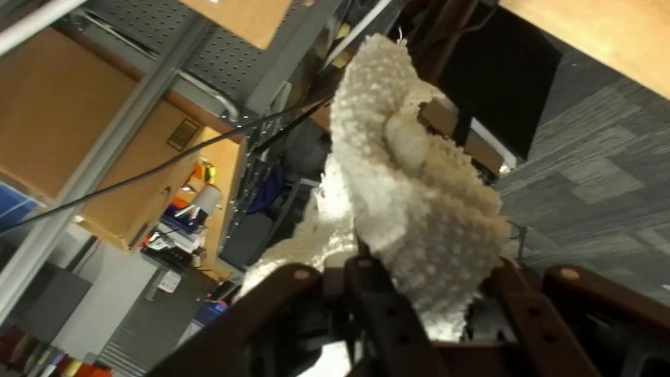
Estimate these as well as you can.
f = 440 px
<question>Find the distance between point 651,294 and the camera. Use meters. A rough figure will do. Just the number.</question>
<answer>2.47</answer>
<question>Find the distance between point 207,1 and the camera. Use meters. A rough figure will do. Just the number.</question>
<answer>0.38</answer>
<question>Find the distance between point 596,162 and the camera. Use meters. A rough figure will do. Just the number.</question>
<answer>1.83</answer>
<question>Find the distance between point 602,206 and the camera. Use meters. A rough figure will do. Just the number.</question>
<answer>2.05</answer>
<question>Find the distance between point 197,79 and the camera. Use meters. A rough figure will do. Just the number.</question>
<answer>1.07</answer>
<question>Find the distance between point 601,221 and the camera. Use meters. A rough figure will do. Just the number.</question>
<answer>2.14</answer>
